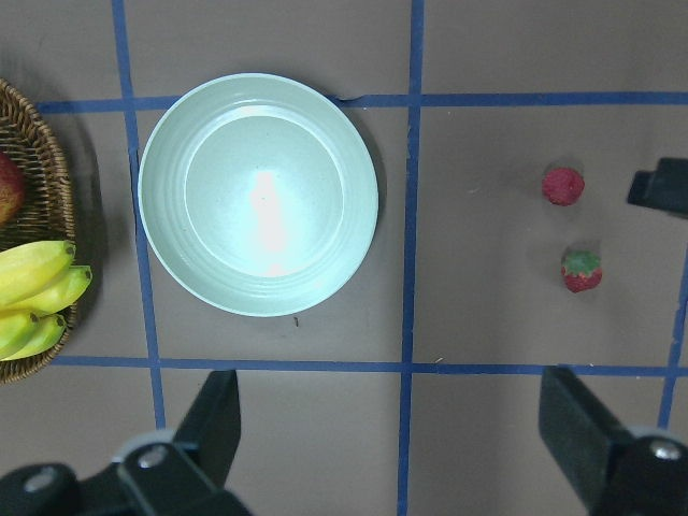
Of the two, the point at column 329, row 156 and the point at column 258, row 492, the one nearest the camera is the point at column 329, row 156.
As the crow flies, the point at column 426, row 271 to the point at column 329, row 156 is thirteen centimetres.
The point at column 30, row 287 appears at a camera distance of thirty-six centimetres.
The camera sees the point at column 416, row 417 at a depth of forty-eight centimetres.
